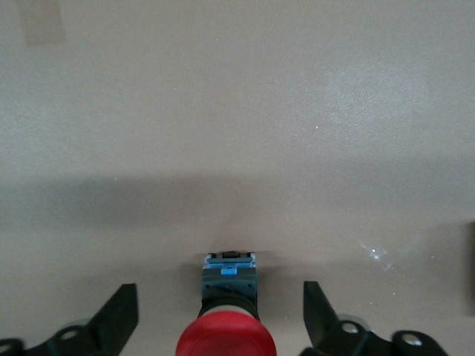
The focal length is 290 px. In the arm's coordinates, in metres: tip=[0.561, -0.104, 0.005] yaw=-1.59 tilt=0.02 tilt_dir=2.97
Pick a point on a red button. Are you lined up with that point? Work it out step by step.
Red button: pixel (225, 329)
Going straight down, the gripper lands at: (223, 277)
Gap right in the picture ≈ 0.006 m
Gap up in the picture ≈ 0.013 m, after correcting for the viewing angle (in raw pixels, the point is below the landing spot)
Picture right, in the arm's axes = (cos(yaw), sin(yaw)) = (cos(-1.59), sin(-1.59)) = (-0.019, -1.000)
Picture up, in the arm's axes = (-sin(yaw), cos(yaw)) = (1.000, -0.019)
Move = gap right × picture right + gap up × picture up = 0.006 × (-0.019, -1.000) + 0.013 × (1.000, -0.019) = (0.013, -0.006) m
New position = tip + move = (0.561, -0.104) + (0.013, -0.006) = (0.574, -0.110) m
Length of the move = √(0.013² + (-0.006)²) = 0.014 m
Lined up (within 0.02 m)? 0.014 < 0.02, so yes
